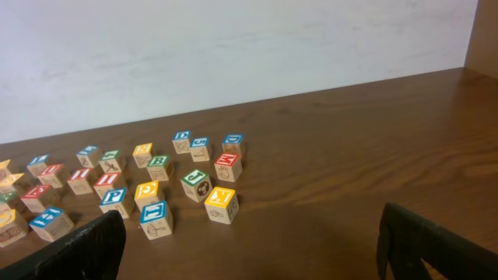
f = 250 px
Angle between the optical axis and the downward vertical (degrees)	59
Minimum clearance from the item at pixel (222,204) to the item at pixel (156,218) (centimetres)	4.1
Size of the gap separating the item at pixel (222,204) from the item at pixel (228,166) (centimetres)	4.7
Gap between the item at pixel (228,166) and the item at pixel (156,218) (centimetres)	8.9
